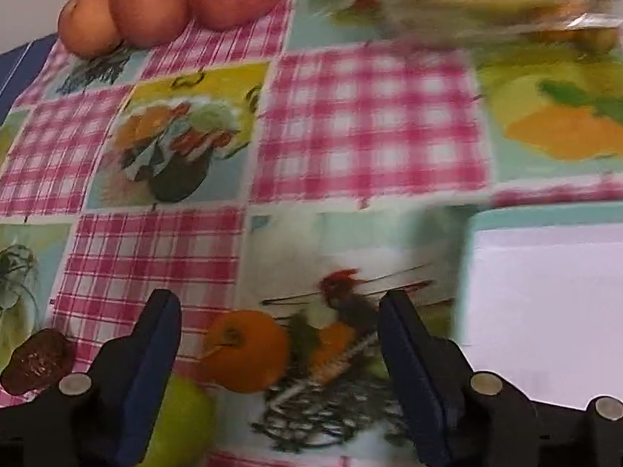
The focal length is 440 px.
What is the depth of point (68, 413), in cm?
6.6
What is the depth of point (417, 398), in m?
0.08
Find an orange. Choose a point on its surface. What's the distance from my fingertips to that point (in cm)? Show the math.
Where the fingertips would meet: pixel (278, 307), depth ≈ 12.9 cm
Orange: pixel (247, 346), depth ≈ 16.4 cm
Ahead = object depth − fingertip depth = 16.4 − 12.9 = 3.5 cm
Right of the fingertips ≈ -1.2 cm
Down from the fingertips ≈ 2.6 cm
Distance = √(ahead² + right² + down²) = √(3.5² + (-1.2)² + 2.6²) = 4.5 cm
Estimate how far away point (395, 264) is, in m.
0.19
